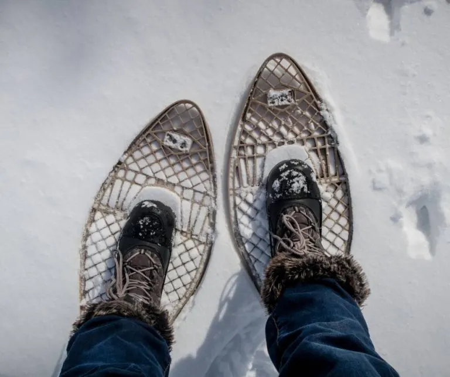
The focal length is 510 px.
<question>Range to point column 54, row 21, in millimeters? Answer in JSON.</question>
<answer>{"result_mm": 1006}</answer>
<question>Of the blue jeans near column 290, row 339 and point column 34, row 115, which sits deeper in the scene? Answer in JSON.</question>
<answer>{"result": "point column 34, row 115"}</answer>
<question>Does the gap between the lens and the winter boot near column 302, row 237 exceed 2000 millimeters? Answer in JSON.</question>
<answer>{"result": false}</answer>
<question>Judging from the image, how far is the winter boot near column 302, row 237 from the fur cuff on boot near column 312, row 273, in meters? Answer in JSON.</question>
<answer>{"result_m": 0.120}</answer>
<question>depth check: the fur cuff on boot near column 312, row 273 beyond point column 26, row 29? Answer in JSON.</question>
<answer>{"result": false}</answer>
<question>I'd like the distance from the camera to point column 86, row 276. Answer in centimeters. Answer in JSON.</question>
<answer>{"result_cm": 100.2}</answer>
